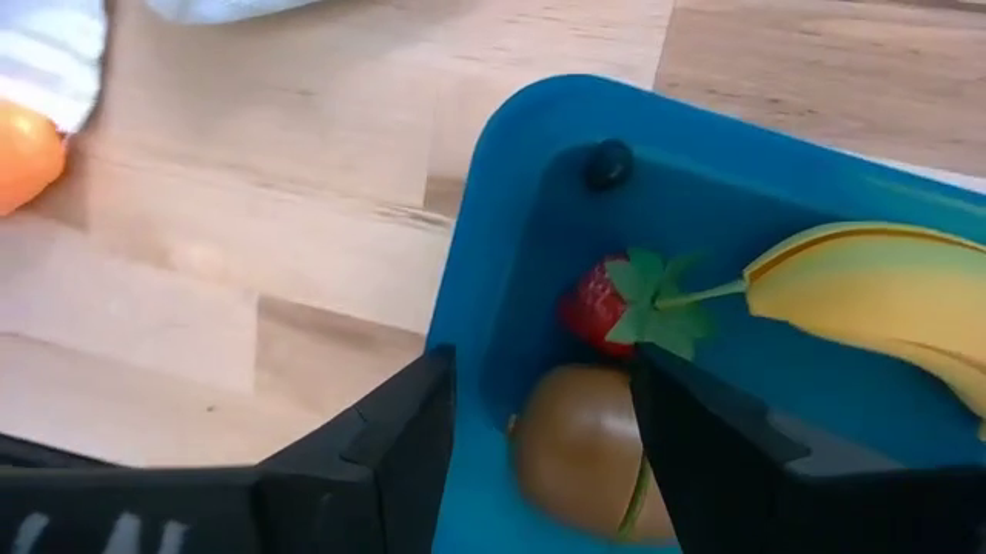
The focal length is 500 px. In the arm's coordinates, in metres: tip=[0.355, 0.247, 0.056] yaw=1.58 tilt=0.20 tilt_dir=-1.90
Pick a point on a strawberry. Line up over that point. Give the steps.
Strawberry: pixel (610, 316)
Going straight down, the gripper lands at: (565, 301)
Error right in the picture ~ 0.013 m
Error up in the picture ~ 0.000 m
Picture right, in the arm's axes = (cos(yaw), sin(yaw)) = (cos(1.58), sin(1.58)) = (-0.009, 1.000)
Picture up, in the arm's axes = (-sin(yaw), cos(yaw)) = (-1.000, -0.009)
Move = error right * picture right + error up * picture up = 0.013 * (-0.009, 1.000) + 0.000 * (-1.000, -0.009) = (0.000, 0.013) m
New position = tip + move = (0.355, 0.247) + (0.000, 0.013) = (0.355, 0.260) m
Length of the move = sqrt(0.000**2 + 0.013**2) = 0.013 m
Lined up already (within 0.02 m)? 0.013 < 0.02, so yes
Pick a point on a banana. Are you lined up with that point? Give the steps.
Banana: pixel (874, 283)
Going straight down, the gripper lands at: (565, 301)
Error right in the picture ~ 0.076 m
Error up in the picture ~ 0.012 m
Picture right, in the arm's axes = (cos(yaw), sin(yaw)) = (cos(1.58), sin(1.58)) = (-0.009, 1.000)
Picture up, in the arm's axes = (-sin(yaw), cos(yaw)) = (-1.000, -0.009)
Move = error right * picture right + error up * picture up = 0.076 * (-0.009, 1.000) + 0.012 * (-1.000, -0.009) = (-0.013, 0.076) m
New position = tip + move = (0.355, 0.247) + (-0.013, 0.076) = (0.342, 0.323) m
Length of the move = sqrt((-0.013)**2 + 0.076**2) = 0.077 m
Lined up (within 0.02 m)? 0.077 >= 0.02, so no
